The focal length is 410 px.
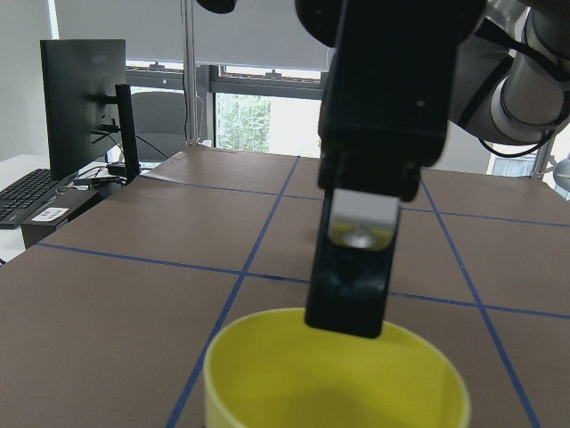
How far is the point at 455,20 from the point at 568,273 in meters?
0.868

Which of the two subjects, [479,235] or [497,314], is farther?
[479,235]

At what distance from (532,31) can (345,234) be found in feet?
0.922

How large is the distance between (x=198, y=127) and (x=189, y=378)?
1086mm

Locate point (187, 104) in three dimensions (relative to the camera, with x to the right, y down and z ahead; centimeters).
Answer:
(-33.0, -37.4, 139.7)

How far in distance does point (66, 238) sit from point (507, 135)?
0.754 m

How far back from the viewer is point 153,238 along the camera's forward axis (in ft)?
2.672

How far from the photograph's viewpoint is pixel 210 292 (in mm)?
664

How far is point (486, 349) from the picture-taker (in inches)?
22.86

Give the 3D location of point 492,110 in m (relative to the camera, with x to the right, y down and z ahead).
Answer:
(0.222, -0.113, 0.441)

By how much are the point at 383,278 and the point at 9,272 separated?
73.8cm

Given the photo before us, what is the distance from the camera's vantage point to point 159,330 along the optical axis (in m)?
0.571

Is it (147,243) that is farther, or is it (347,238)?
(147,243)

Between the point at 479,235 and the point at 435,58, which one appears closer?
the point at 435,58

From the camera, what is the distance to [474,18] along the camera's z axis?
145 mm

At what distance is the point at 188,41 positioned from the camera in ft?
4.369

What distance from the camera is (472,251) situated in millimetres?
853

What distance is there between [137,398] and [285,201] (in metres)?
0.648

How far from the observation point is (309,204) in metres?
1.029

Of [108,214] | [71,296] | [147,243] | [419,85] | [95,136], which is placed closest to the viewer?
[419,85]

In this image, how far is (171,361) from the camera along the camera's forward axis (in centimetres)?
52.1

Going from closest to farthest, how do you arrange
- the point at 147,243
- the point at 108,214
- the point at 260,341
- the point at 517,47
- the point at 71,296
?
the point at 260,341 < the point at 517,47 < the point at 71,296 < the point at 147,243 < the point at 108,214

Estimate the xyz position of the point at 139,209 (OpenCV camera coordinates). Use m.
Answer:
(-0.329, -0.013, 0.934)
